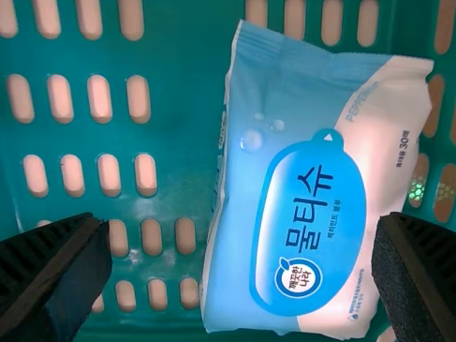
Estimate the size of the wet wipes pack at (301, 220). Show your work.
Real size ≈ 12.7 cm
Edge pixels: (280, 332), (335, 53)
Apparent size = √((335 - 280)² + (332 - 53)²) = 284 px
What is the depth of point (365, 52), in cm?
17.7
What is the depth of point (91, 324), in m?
0.212
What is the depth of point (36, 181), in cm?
18.1
